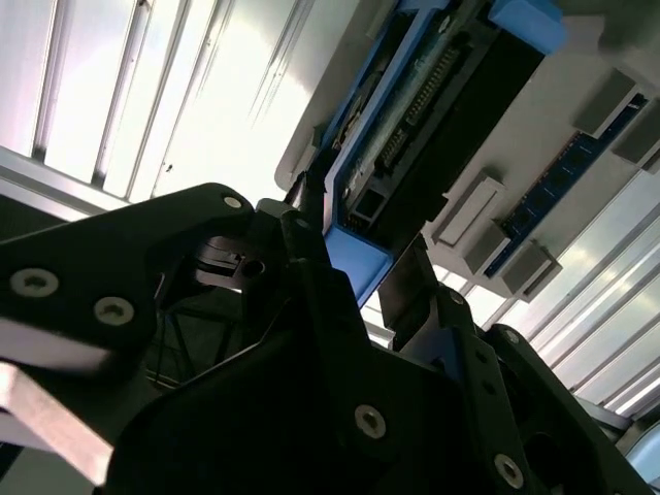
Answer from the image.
The camera is separated from the surface at [617, 301] by 32.9 centimetres.
The surface at [571, 370] is more remote from the camera than the surface at [103, 399] by 30.7 centimetres.
The distance from the camera to the surface at [207, 172] is 27.9 centimetres.
The distance from the camera to the surface at [400, 65] comes out to 13.1 centimetres.
The image puts the surface at [211, 259] at a depth of 10.3 centimetres.
Along the camera's viewing axis, the surface at [162, 63] is 24.4 centimetres out.
The actual distance between the surface at [617, 301] and the surface at [162, 63] is close to 37.9 centimetres.
The distance from the surface at [400, 65] to the surface at [571, 370] is 35.2 centimetres.
